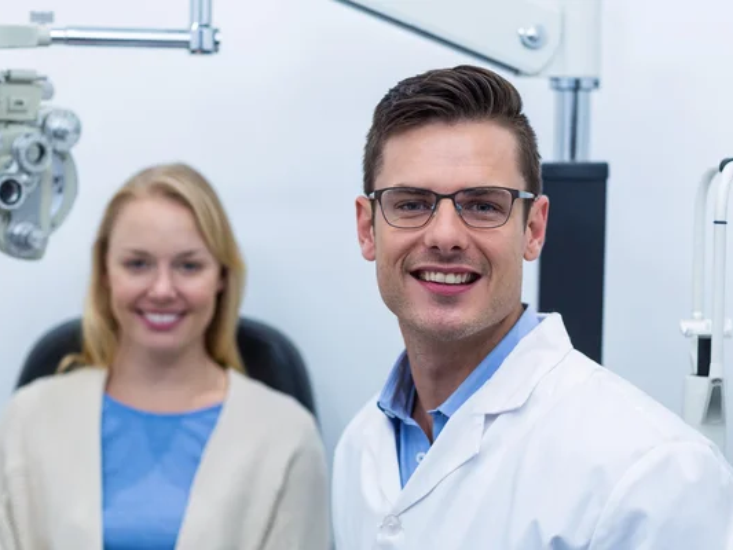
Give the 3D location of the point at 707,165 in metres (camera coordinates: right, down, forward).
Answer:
(0.56, -0.18, 1.99)

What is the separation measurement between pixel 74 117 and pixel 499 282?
1.54 feet

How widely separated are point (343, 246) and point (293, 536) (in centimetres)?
58

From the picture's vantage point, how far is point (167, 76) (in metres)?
2.16

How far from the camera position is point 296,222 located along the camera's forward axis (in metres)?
2.17

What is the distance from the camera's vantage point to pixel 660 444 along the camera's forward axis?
0.94m

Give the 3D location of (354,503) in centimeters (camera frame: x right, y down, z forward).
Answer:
(-1, 23, 122)

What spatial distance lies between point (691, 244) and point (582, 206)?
1.39 feet

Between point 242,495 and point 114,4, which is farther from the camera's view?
point 114,4

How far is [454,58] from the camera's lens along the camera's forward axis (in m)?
2.10

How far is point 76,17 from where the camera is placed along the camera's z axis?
2.17 meters

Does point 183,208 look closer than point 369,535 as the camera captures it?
No

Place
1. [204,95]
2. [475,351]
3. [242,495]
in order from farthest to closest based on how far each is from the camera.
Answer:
[204,95], [242,495], [475,351]

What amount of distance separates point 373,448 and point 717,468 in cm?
38

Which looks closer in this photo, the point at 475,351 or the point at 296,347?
the point at 475,351

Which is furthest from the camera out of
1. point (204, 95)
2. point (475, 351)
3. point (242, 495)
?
point (204, 95)

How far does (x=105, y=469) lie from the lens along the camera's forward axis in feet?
6.01

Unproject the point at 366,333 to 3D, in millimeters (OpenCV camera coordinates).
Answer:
(0, 107, 2199)

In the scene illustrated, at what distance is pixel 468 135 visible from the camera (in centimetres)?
108

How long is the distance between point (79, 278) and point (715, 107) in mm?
1168

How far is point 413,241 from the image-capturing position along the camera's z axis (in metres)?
1.08

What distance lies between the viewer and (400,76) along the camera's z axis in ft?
6.90

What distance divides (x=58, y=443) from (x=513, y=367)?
3.22ft
